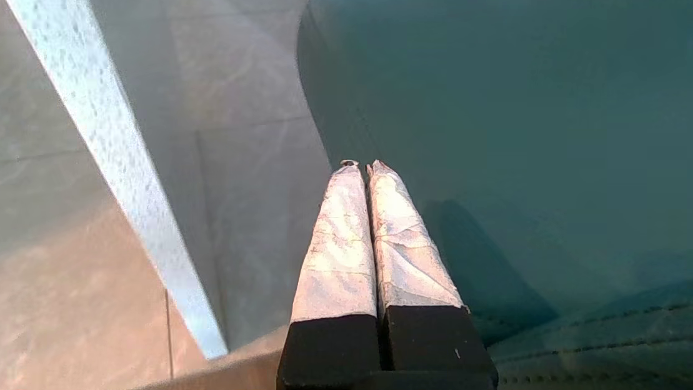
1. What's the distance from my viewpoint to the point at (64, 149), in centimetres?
97.3 centimetres
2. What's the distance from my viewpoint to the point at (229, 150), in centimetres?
101.6 centimetres
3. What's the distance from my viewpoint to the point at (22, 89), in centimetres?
109.4 centimetres
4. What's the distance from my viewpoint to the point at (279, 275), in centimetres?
82.7 centimetres
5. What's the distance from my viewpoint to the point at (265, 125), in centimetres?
105.4 centimetres
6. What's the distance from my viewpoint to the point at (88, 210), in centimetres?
86.6 centimetres
